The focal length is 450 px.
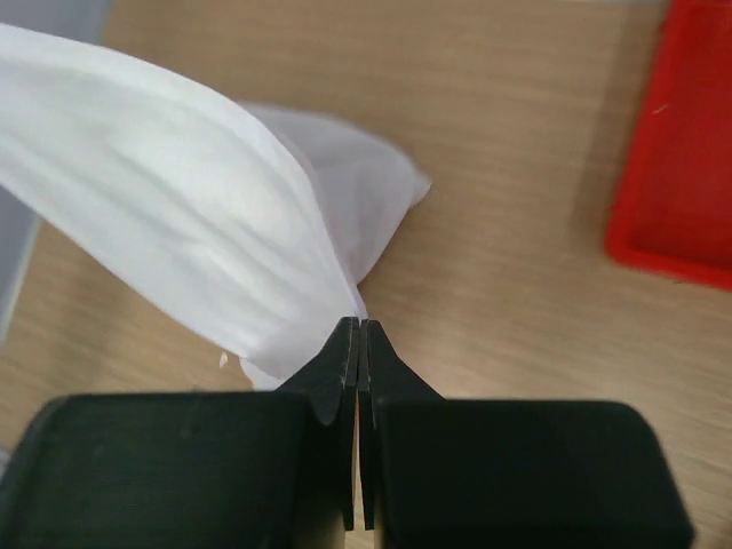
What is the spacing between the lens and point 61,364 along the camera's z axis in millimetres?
594

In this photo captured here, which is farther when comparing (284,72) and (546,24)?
(284,72)

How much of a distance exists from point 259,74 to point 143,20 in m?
0.220

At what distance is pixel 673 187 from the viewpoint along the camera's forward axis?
41.5cm

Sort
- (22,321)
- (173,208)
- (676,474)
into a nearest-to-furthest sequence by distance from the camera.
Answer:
(173,208) < (676,474) < (22,321)

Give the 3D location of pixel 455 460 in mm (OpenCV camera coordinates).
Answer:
(6, 13, 32)

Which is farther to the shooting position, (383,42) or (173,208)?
(383,42)

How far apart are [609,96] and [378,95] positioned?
0.242 meters

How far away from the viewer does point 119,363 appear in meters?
0.568

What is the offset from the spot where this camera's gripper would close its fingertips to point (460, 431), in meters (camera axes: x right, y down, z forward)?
(0.010, -0.006, -0.116)

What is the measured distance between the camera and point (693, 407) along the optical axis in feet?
1.289

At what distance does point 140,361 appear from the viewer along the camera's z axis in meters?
0.559

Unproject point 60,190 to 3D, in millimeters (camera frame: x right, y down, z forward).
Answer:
(-182, -49, 262)

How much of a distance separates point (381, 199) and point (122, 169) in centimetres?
27.0

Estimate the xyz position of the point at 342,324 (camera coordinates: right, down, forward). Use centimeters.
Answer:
(-0.7, 1.5, 13.3)

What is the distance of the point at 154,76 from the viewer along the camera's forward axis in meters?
0.229

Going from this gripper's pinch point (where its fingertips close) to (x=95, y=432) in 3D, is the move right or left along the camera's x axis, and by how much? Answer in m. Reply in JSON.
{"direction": "left", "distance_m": 0.017}

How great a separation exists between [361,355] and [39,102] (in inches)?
9.86

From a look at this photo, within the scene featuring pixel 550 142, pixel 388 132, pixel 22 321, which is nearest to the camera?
pixel 550 142

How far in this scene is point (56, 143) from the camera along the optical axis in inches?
9.92

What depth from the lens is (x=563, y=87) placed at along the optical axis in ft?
1.501

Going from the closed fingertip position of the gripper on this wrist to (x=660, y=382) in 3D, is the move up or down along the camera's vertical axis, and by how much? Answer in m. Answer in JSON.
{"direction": "down", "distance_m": 0.080}

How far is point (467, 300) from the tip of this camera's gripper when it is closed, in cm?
32.7

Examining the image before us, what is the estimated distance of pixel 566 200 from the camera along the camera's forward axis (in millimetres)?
443

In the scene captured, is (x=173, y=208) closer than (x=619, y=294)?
Yes

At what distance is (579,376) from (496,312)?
0.096 meters

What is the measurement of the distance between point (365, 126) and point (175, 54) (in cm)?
30.3
